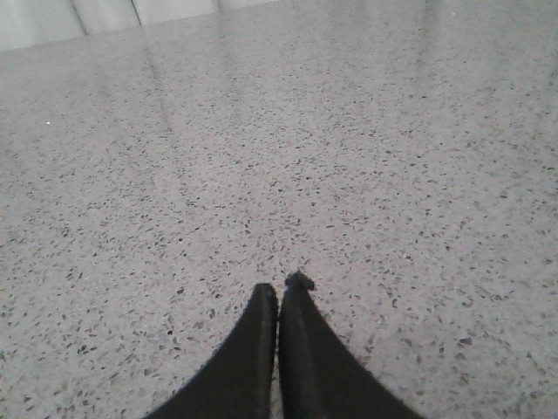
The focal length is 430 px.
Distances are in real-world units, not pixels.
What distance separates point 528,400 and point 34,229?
23.6 cm

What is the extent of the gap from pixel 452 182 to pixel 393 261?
0.06 metres

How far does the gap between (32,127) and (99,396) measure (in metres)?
0.27

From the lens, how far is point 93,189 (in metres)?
0.26

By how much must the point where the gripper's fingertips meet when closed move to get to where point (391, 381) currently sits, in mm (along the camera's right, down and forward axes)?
(36, 28, 23)

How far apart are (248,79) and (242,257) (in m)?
0.21

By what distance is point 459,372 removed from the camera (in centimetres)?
13.8

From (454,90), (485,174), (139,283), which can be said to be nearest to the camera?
(139,283)

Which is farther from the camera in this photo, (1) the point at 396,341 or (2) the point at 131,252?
(2) the point at 131,252

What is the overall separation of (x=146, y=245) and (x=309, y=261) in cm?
8.2

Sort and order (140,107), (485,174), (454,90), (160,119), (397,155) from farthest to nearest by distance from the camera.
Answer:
(140,107) > (160,119) > (454,90) > (397,155) > (485,174)

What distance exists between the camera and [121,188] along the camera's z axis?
25.5 centimetres

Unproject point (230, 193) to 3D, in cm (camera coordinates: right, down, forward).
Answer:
(-2.7, 0.1, 23.5)

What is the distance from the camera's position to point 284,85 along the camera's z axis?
34.5 centimetres

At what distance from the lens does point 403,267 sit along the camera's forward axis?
17.5 centimetres

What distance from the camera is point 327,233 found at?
7.81 inches

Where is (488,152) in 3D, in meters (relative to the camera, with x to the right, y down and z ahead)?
(0.111, -0.021, 0.230)

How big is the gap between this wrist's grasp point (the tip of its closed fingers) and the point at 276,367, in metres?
0.04

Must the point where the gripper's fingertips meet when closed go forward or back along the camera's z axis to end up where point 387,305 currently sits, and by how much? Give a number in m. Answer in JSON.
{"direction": "forward", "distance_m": 0.046}

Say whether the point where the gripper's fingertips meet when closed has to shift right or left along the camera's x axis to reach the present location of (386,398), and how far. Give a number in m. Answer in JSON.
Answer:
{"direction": "right", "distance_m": 0.017}

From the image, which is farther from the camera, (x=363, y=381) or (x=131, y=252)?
(x=131, y=252)

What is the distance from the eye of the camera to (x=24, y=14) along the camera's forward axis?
21.79 inches

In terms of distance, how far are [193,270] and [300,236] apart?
0.05 metres

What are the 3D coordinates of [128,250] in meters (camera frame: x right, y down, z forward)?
(-0.073, 0.028, 0.209)

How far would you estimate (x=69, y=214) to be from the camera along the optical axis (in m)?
0.24

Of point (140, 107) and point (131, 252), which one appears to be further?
point (140, 107)

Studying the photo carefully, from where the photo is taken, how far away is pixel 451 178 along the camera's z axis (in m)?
0.22
